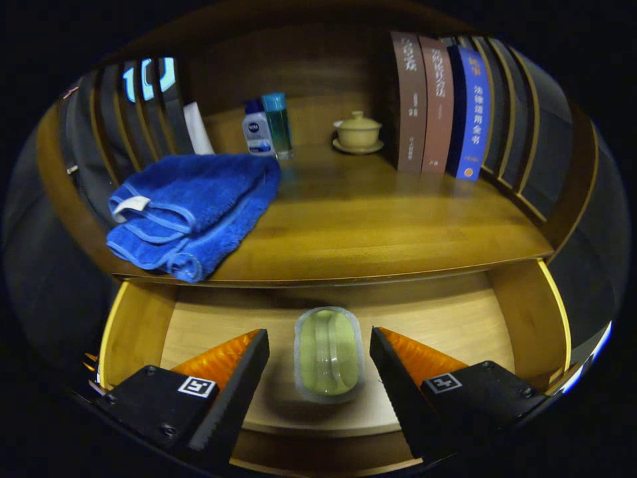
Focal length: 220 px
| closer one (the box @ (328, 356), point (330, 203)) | The box @ (328, 356) |
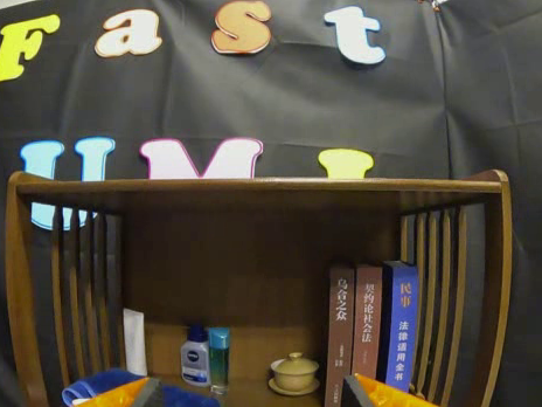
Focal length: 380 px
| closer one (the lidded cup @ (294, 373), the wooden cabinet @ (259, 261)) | The lidded cup |
